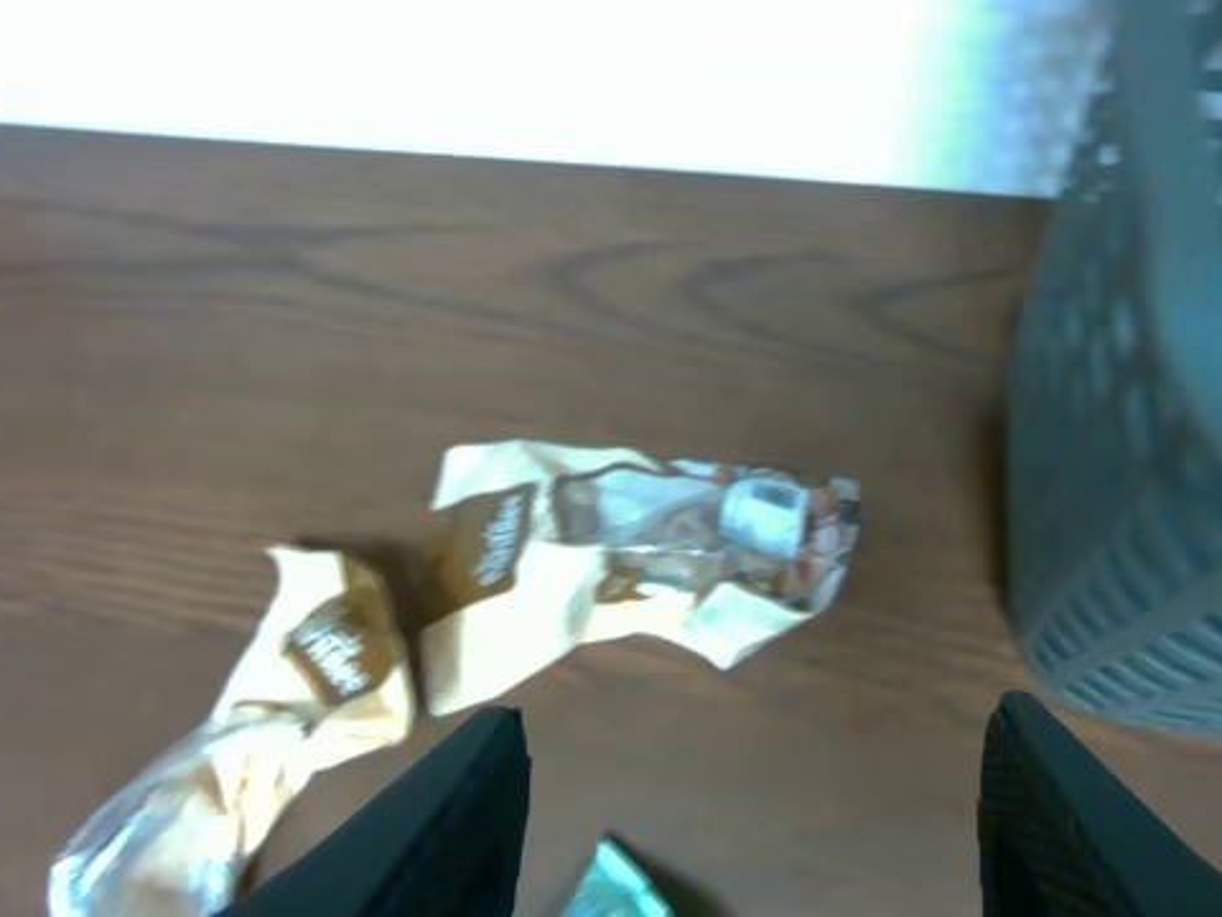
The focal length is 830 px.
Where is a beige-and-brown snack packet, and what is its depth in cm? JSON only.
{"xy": [609, 543], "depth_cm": 39.7}
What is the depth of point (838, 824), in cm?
37.8
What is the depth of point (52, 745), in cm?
40.0
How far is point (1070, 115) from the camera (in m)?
0.497
